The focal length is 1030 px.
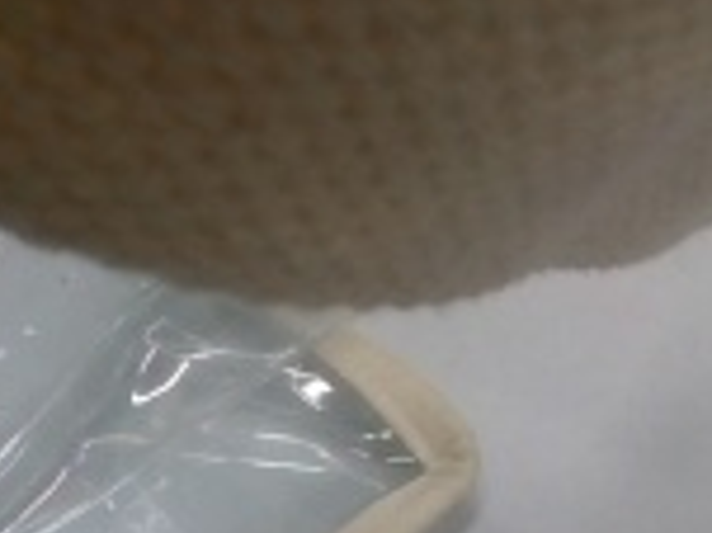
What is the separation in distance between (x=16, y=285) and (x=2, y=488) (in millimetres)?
48

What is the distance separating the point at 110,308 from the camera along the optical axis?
19.6 centimetres

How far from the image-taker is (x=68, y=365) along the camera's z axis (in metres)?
0.183

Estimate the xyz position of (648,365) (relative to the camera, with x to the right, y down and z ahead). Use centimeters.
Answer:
(6.2, 2.1, 22.4)

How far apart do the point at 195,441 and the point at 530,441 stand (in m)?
0.066

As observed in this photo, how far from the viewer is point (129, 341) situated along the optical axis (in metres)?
0.187

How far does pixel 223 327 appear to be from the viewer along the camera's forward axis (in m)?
0.191

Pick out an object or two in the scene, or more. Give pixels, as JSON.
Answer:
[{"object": "cream woven strap", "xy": [40, 11]}]

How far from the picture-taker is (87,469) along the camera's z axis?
0.167 meters

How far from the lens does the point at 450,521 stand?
0.180 meters

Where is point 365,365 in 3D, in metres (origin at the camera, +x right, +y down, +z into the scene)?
(0.001, 0.019, 0.196)

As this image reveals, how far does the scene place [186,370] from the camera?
7.24 inches

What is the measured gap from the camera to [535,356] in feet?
0.716
